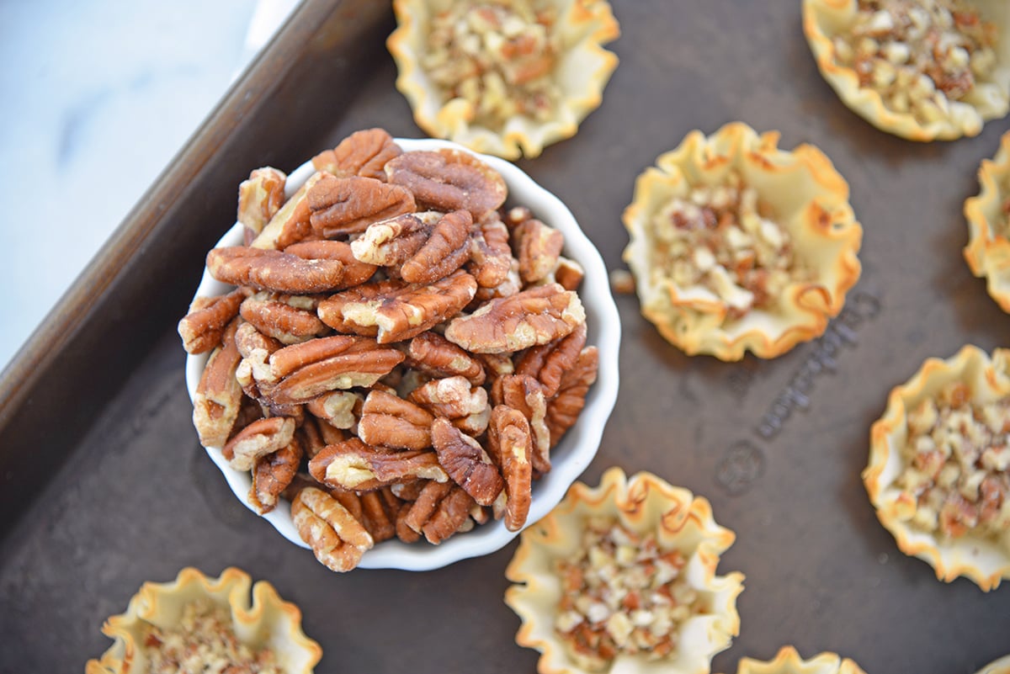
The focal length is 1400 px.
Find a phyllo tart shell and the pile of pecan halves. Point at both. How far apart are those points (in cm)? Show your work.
Phyllo tart shell: at (744, 241), depth ≈ 31.3 cm
Pile of pecan halves: at (390, 347), depth ≈ 24.9 cm
Difference in the image plane ≈ 7.7 cm
Depth difference = 31.3 - 24.9 = 6.4 cm
Distance = √(difference in the image plane² + depth difference²) = √(7.7² + 6.4²) = 10.0 cm
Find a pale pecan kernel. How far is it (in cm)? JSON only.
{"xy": [397, 307], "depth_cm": 24.1}
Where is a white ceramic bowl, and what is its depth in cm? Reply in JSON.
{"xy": [561, 453], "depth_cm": 27.1}
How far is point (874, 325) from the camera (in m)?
0.321
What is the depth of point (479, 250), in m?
0.253
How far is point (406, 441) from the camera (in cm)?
24.6
